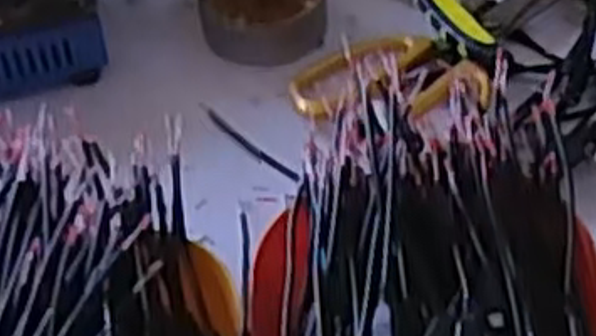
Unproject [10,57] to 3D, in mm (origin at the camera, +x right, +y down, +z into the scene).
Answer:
(-132, -52, 546)

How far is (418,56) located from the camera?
555 millimetres

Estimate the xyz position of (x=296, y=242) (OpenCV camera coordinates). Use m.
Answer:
(0.000, 0.029, 0.449)

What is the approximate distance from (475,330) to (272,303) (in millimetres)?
79

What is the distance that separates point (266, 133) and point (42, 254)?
13.8 centimetres

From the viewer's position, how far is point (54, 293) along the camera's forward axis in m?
0.421

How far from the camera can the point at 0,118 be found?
0.472m

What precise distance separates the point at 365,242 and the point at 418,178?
0.115 ft

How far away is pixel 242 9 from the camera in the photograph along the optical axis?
1.899ft

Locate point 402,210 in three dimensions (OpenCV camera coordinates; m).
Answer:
(0.040, 0.016, 0.434)

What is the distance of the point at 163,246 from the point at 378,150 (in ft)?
0.303

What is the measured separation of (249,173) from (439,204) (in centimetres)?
11.4

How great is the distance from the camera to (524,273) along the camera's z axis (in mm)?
425

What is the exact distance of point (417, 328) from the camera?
1.324 feet

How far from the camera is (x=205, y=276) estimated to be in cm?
45.6

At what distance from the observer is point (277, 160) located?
1.726 ft

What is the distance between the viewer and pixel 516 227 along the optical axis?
43.8cm

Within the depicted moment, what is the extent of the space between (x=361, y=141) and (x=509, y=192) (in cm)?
6.3
